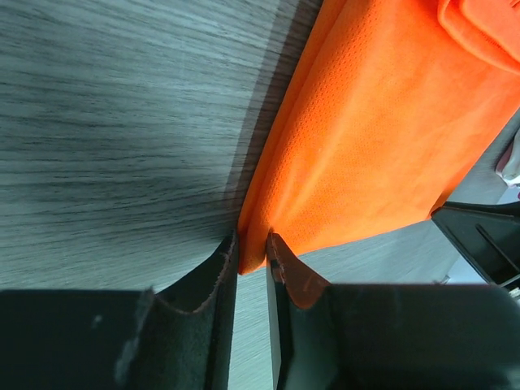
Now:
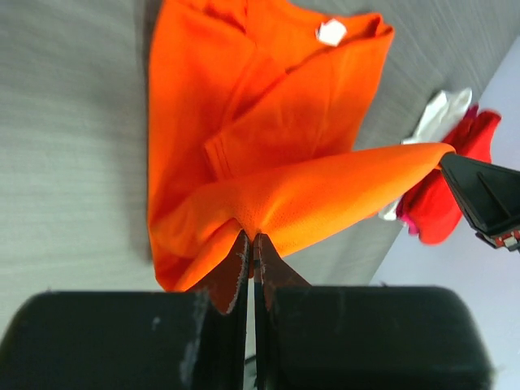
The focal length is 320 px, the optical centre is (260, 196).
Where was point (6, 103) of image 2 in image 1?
[110, 14]
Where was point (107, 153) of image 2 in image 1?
[252, 110]
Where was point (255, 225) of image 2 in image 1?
moved
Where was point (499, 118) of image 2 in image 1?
out of view
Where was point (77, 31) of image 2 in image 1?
out of view
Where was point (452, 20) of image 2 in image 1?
out of view
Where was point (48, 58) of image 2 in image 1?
out of view
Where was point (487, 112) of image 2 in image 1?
out of view
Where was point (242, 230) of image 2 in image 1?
moved
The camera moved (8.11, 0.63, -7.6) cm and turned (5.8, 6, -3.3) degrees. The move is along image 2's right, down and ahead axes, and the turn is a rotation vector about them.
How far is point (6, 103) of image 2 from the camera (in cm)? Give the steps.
Match in image 1: (110, 14)
Lens distortion: small
Without the rotation = (110, 14) rotated by (-5.8, -6, 3.3) degrees = (86, 37)
Shift in x = 86 - 6 = 80 px
Pixels from centre = 86 - 260 = -174 px
Depth = (focal length * move right - pixels from centre * move ahead) / shift = (320 * 8.11 - (-174) * (-7.6)) / 80 = (2595.2 - 1322.4) / 80 = 1272.8 / 80 = 15.9 cm
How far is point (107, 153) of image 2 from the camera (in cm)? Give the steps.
Match in image 1: (252, 110)
Lens distortion: small
Without the rotation = (252, 110) rotated by (-5.8, -6, 3.3) degrees = (223, 142)
Shift in x = 223 - 107 = 116 px
Pixels from centre = 223 - 260 = -37 px
Depth = (focal length * move right - pixels from centre * move ahead) / shift = (320 * 8.11 - (-37) * (-7.6)) / 116 = (2595.2 - 281.2) / 116 = 2314 / 116 = 19.9 cm
